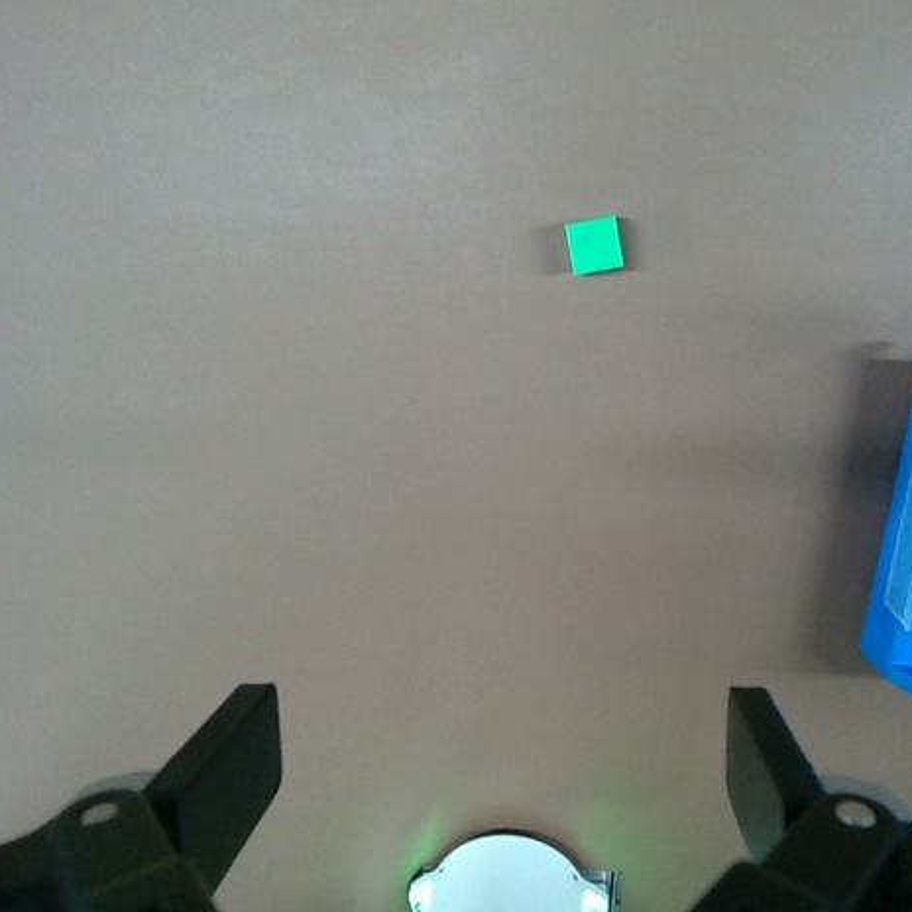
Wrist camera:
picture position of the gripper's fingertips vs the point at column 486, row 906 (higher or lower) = higher
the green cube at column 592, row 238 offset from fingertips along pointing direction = 36.3 cm
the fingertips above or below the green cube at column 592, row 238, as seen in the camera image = below
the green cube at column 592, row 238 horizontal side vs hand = right
